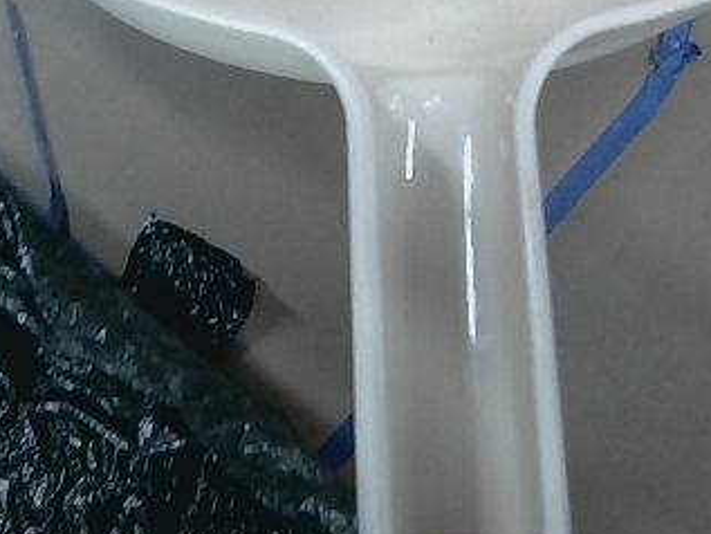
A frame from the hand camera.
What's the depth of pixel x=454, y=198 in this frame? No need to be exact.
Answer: That's 16 centimeters.
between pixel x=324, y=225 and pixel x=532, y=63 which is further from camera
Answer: I'd go with pixel x=324, y=225.
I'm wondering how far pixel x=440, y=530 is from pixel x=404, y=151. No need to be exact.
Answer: Somewhere around 6 centimeters.
